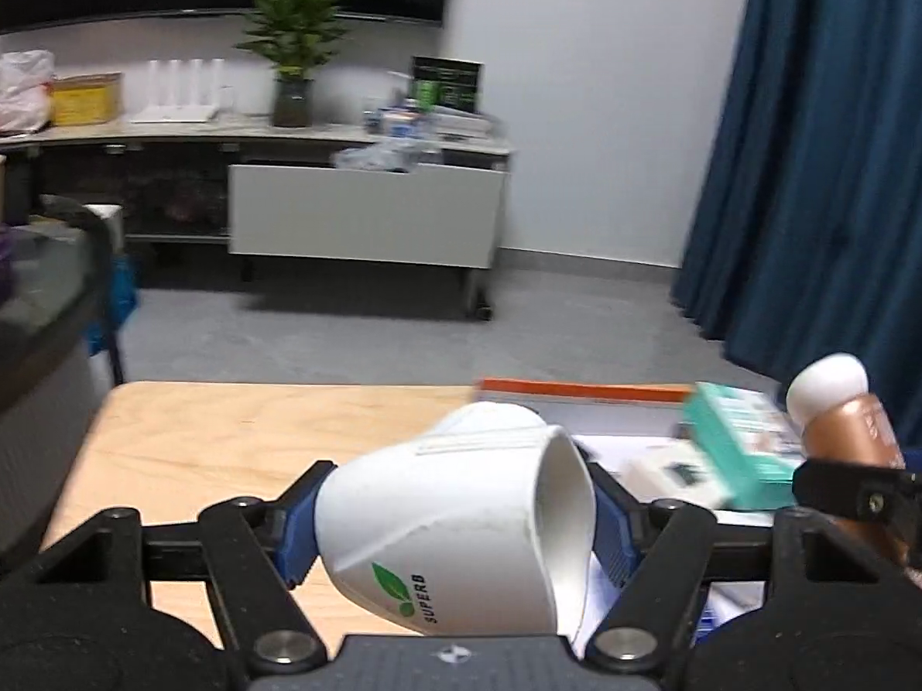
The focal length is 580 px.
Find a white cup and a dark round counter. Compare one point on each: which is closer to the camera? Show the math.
White cup: at (451, 534), depth ≈ 10.2 cm
Dark round counter: at (34, 317), depth ≈ 39.6 cm
Compare the depths: 10.2 < 39.6
Closer to the camera: white cup
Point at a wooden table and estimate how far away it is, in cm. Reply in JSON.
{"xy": [212, 442], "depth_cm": 39.9}
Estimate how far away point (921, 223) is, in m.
0.899
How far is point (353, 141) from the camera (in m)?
1.250
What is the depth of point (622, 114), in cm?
163.7
